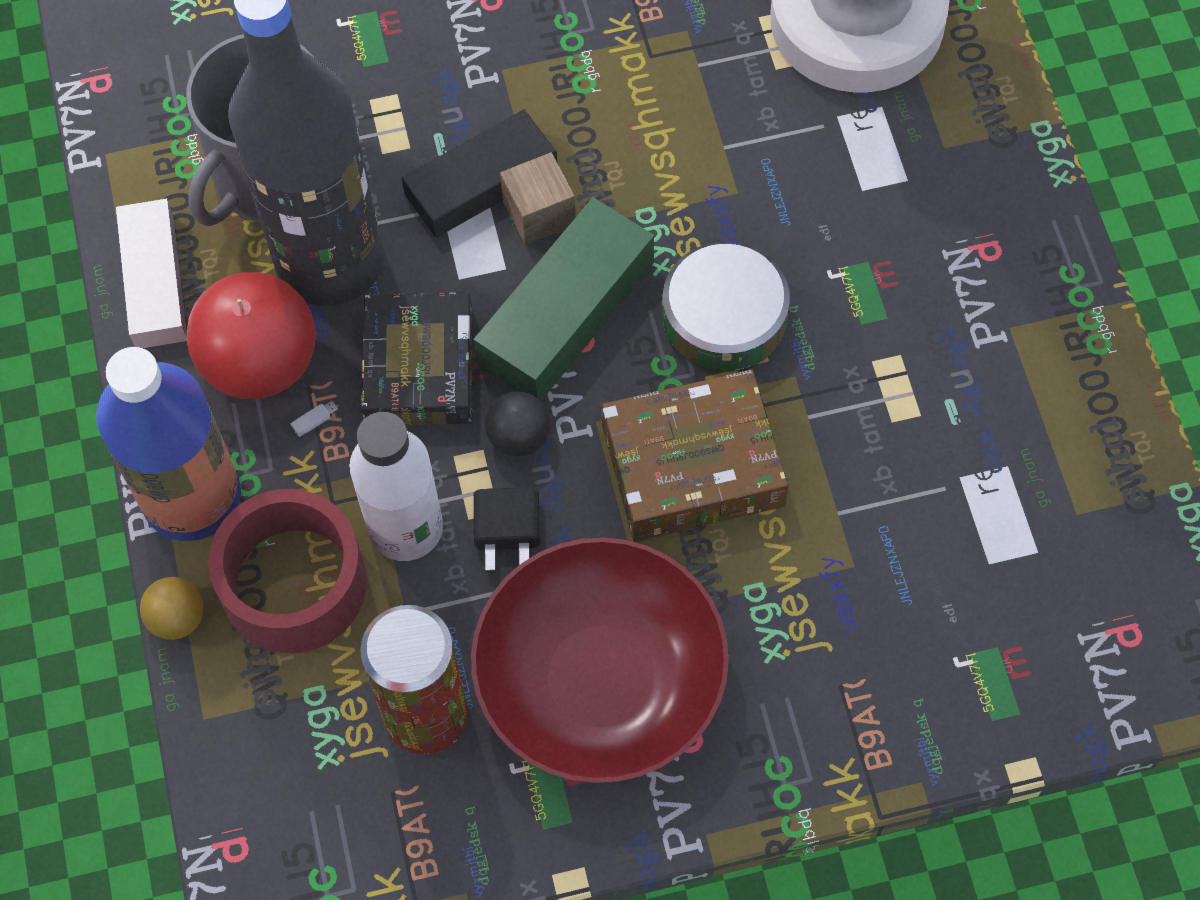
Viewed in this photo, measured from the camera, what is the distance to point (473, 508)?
1425mm

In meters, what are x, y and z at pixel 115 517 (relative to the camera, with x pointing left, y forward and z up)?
(0.467, 2.113, -0.065)

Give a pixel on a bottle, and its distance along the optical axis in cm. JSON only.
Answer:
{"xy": [303, 162], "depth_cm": 133.8}

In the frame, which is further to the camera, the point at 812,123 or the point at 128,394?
the point at 812,123

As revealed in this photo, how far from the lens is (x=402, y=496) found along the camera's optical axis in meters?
1.335

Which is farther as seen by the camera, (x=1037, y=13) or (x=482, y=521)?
(x=1037, y=13)

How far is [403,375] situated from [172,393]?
192 mm

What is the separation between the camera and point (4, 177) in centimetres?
227.3

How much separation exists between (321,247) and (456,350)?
0.368 ft

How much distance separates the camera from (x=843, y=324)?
149.2 centimetres

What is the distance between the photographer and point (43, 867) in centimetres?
197.3

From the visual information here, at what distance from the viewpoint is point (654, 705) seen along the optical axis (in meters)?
1.379

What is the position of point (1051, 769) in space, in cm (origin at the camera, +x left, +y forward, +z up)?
(-28.1, 136.2, -19.9)

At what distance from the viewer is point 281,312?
1.423 metres

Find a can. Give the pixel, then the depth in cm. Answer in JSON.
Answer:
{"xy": [415, 678], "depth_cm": 125.3}

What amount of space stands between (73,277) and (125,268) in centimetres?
76.0

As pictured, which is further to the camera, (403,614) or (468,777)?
(468,777)

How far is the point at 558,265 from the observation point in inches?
57.91

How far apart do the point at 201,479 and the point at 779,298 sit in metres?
0.399
